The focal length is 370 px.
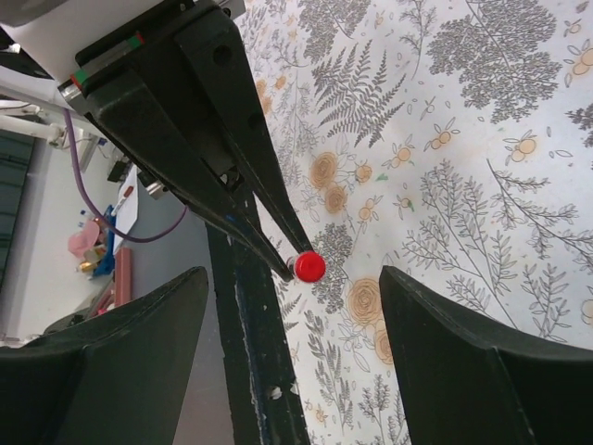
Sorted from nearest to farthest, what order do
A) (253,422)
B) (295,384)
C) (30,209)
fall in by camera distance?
(295,384), (253,422), (30,209)

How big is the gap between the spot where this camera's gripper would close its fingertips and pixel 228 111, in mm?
72

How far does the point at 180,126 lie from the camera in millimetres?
163

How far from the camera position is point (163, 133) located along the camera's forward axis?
0.141 metres

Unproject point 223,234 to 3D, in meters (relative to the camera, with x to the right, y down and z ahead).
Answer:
(-0.104, 0.011, 0.520)

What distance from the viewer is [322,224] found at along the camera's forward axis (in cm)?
36.6

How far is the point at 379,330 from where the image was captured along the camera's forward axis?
0.955ft

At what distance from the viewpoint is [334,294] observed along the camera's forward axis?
335mm

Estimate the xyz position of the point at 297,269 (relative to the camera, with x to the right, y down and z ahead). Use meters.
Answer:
(0.000, 0.014, 0.121)

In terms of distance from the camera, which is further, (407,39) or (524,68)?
(407,39)

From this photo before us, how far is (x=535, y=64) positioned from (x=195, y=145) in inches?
9.00

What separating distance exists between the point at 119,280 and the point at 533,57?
817mm

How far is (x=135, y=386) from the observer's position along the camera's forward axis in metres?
0.086

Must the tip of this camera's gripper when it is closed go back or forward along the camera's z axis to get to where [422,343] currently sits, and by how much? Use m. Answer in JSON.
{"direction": "back", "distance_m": 0.048}

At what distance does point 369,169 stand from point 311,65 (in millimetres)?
183

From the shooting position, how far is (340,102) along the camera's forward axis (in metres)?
0.384

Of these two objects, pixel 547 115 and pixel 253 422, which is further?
pixel 253 422

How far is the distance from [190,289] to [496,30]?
0.285 meters

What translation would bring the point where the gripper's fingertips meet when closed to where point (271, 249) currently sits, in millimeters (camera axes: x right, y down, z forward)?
(-11, -8, 32)

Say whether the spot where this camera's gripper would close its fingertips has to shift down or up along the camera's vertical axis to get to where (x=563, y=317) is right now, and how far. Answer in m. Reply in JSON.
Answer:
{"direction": "down", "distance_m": 0.032}

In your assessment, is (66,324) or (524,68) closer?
(524,68)

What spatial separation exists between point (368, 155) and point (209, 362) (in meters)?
0.336

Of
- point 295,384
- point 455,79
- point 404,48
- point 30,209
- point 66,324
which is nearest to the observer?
point 455,79

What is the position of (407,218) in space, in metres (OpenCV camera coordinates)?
(0.089, -0.007, 0.292)

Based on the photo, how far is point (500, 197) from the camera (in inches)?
9.47

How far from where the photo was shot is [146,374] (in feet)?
0.301

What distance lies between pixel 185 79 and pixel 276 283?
28.5 centimetres
